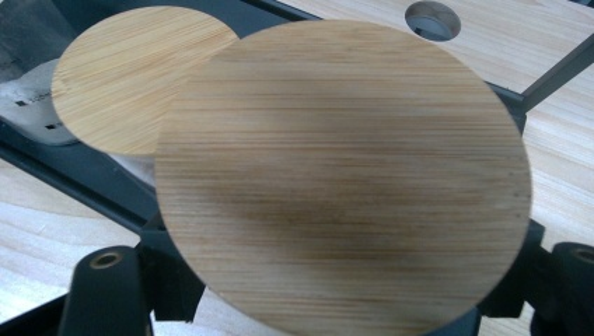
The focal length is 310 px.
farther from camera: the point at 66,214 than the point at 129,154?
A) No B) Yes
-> B) Yes
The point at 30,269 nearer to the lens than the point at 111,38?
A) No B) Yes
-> A) No
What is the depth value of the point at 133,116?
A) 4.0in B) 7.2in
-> A) 4.0in
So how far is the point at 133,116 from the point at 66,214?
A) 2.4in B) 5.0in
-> B) 5.0in
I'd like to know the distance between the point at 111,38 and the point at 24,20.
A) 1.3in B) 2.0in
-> B) 2.0in
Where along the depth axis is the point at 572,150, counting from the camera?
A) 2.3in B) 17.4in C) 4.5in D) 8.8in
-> D) 8.8in
